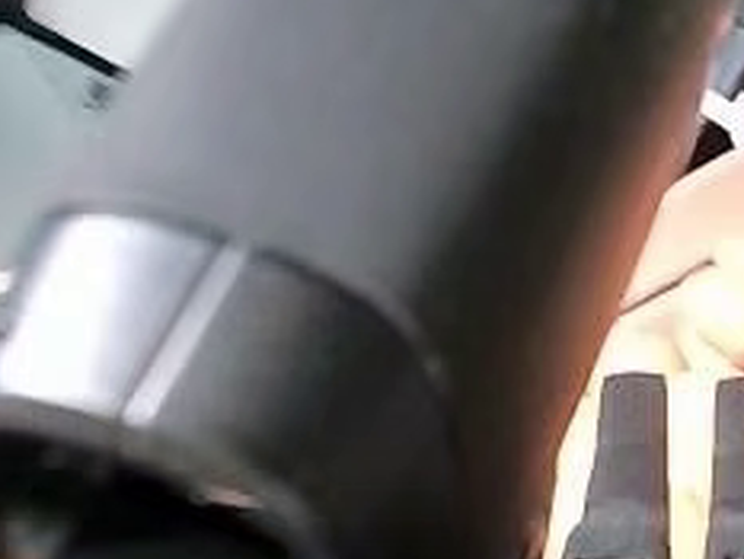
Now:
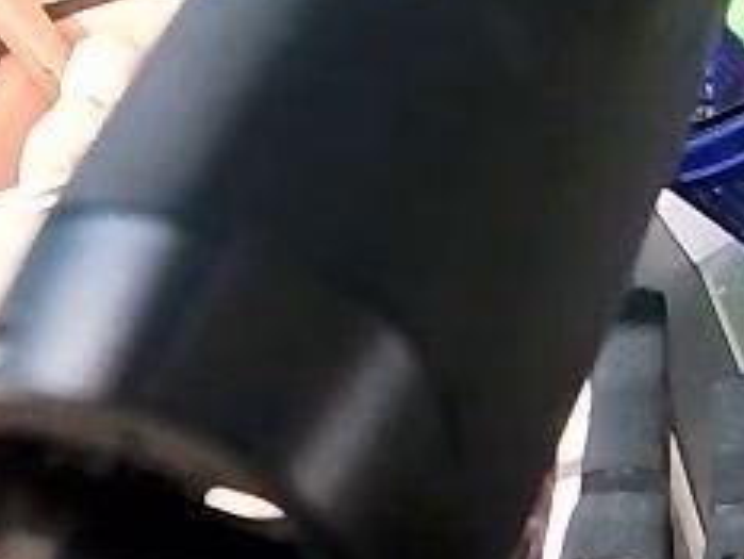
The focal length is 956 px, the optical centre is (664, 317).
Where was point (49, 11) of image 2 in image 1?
hidden
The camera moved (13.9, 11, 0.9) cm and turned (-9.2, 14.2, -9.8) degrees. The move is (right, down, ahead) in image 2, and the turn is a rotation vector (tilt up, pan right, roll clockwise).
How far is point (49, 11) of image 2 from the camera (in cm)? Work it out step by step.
In image 1: hidden, so can't triangulate
Depth by eye ≈ 62.5 cm
